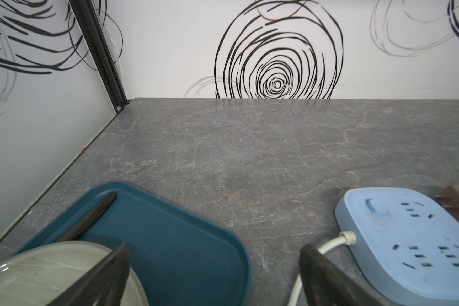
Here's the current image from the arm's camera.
Operator: Relative to the gripper, is the power strip on the left? (yes/no)
Robot: No.
